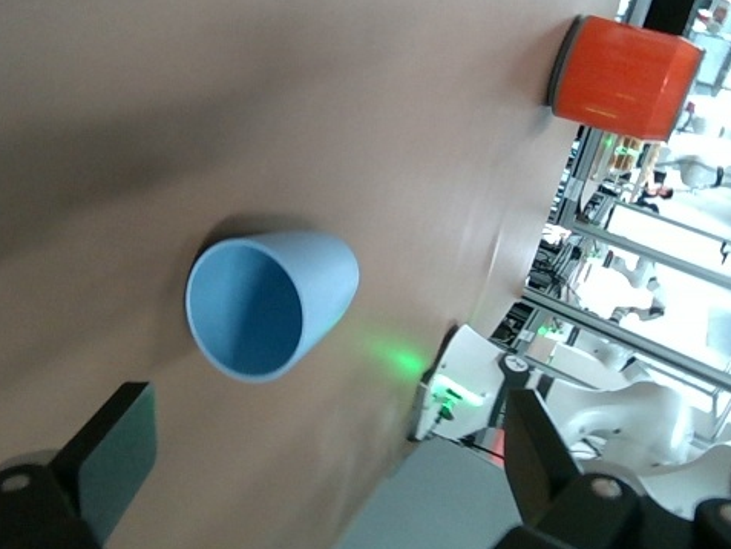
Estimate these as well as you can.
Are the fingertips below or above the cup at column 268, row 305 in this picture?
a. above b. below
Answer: b
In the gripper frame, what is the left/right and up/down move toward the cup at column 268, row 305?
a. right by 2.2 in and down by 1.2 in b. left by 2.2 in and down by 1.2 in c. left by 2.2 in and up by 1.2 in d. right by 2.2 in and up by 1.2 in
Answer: b
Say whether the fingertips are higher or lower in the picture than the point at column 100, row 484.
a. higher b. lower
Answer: a
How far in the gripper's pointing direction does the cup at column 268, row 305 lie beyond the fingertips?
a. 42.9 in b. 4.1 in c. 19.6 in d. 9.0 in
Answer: d
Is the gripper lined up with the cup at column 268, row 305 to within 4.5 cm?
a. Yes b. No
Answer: b
